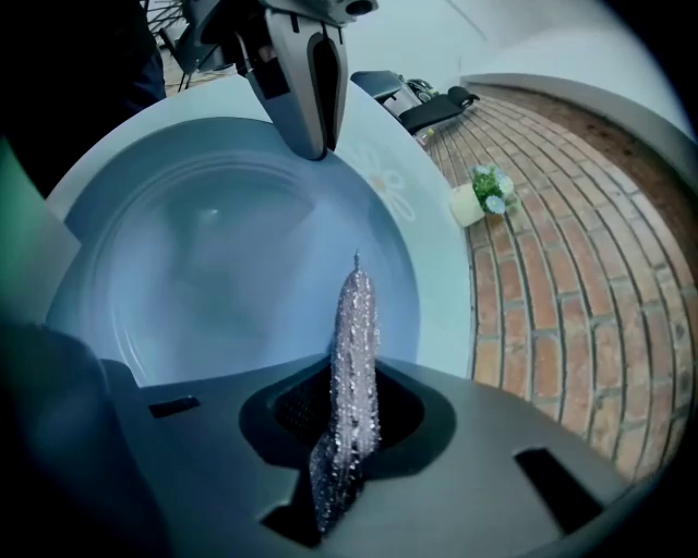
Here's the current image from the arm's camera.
Q1. depth from camera for the spot at pixel (235, 225)
A1. 3.8 inches

Q2. Which is the far one, the spot at pixel (312, 131) or the spot at pixel (464, 162)?
A2. the spot at pixel (464, 162)

Q3. what is distance of the spot at pixel (351, 153) to the camera
A3. 7.7 inches

Q4. Can you estimate how far the spot at pixel (351, 153) is from the spot at pixel (235, 225)?
A4. 7.2 inches

Q5. Could you estimate how far the spot at pixel (251, 197) is from the camera?
A5. 4.2 inches

